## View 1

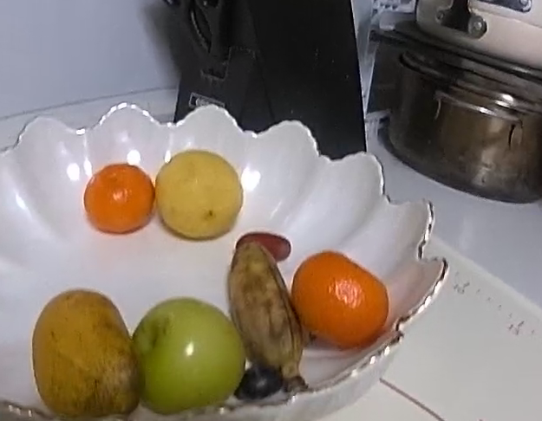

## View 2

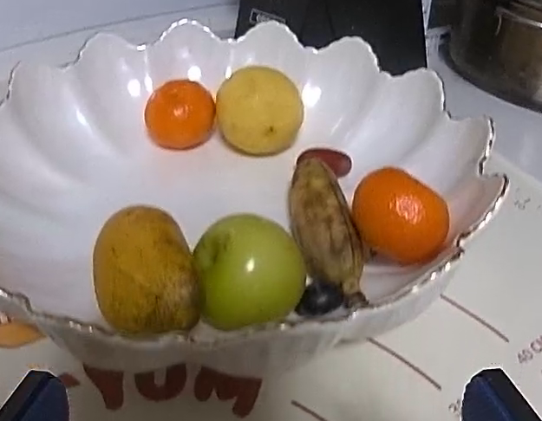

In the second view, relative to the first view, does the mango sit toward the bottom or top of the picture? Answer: top
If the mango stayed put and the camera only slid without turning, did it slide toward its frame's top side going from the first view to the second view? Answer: no
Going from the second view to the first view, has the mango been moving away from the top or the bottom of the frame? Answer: the top
